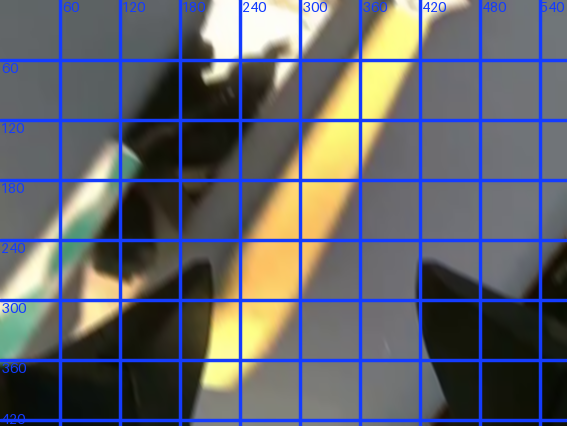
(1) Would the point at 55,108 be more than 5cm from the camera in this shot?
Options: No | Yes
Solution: Yes
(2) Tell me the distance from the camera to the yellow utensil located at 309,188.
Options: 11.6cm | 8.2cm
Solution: 11.6cm
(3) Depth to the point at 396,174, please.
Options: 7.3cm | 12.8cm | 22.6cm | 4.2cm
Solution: 12.8cm
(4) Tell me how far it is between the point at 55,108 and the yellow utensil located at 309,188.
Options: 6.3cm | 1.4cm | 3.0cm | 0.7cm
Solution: 6.3cm
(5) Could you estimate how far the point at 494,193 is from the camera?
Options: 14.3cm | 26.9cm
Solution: 14.3cm
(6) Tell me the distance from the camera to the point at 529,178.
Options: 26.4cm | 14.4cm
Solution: 14.4cm
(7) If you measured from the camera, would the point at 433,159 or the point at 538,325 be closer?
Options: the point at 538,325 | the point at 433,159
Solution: the point at 538,325
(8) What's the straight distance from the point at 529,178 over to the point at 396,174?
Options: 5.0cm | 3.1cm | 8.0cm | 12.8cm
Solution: 5.0cm
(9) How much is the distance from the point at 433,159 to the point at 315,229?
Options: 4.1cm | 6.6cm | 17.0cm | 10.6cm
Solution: 4.1cm
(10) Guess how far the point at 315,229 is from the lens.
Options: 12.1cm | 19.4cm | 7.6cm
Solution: 12.1cm
